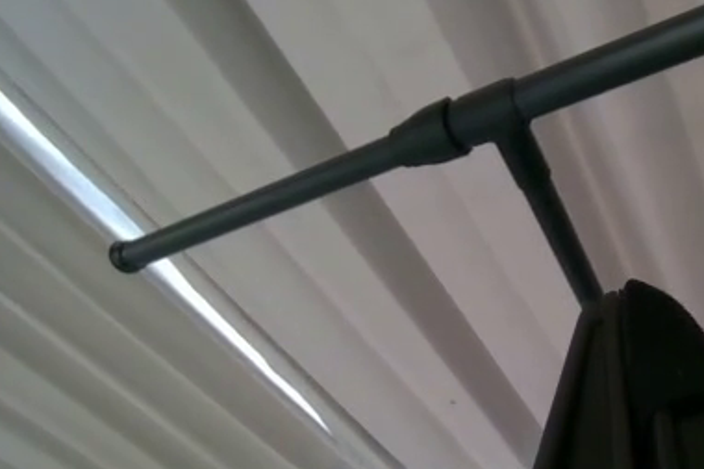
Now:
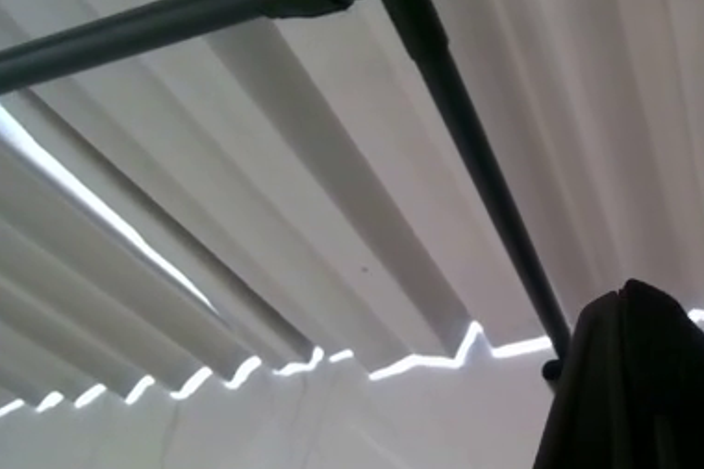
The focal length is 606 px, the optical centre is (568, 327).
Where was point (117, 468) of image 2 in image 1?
out of view
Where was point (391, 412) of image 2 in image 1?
out of view
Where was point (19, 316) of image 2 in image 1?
[160, 441]
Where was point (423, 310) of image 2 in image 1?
[510, 443]
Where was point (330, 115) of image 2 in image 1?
[434, 255]
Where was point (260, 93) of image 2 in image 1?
[375, 239]
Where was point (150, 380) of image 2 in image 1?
out of view
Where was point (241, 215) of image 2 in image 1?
[352, 347]
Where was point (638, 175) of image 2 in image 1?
out of view
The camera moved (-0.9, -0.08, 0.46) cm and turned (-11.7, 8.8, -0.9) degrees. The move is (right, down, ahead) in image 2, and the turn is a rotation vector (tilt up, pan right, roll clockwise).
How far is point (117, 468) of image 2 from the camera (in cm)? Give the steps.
Match in image 1: out of view, so can't triangulate
Depth ≈ 170.5 cm
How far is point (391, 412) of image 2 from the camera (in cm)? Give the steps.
Match in image 1: out of view, so can't triangulate
Depth ≈ 153.5 cm
